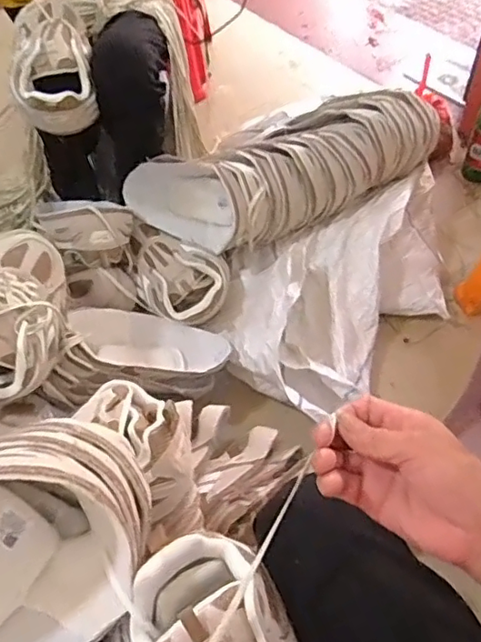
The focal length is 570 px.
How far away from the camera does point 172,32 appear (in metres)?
1.074

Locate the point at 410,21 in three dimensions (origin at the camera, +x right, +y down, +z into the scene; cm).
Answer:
(55.6, -98.0, 182.7)

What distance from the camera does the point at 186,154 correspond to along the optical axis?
122.2 centimetres

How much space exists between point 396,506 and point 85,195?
3.418 ft

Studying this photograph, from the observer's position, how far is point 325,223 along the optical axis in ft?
3.630

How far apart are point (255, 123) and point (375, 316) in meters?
0.579

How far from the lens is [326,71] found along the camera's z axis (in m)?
1.560

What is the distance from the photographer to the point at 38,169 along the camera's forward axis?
1.283 metres

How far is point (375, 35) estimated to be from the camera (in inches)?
73.10

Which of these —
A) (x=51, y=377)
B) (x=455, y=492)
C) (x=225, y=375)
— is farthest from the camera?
(x=225, y=375)

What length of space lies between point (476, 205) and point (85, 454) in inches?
44.27

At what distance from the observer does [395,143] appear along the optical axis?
1067 mm

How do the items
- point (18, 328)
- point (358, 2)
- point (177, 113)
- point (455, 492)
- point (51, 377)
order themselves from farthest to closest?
1. point (358, 2)
2. point (177, 113)
3. point (51, 377)
4. point (18, 328)
5. point (455, 492)

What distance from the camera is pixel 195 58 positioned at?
1419 mm

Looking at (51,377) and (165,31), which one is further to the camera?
(165,31)

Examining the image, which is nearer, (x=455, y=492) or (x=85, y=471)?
(x=455, y=492)

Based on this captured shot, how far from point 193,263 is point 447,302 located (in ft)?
1.635

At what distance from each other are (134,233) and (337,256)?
0.391 meters

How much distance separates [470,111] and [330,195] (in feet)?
1.781

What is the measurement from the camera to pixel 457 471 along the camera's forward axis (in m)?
0.324

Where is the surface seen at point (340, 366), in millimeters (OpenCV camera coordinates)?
(170, 76, 964)

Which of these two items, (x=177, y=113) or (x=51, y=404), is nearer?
(x=51, y=404)

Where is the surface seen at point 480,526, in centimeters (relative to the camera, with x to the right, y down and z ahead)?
(13.3, 11.4, 31.8)
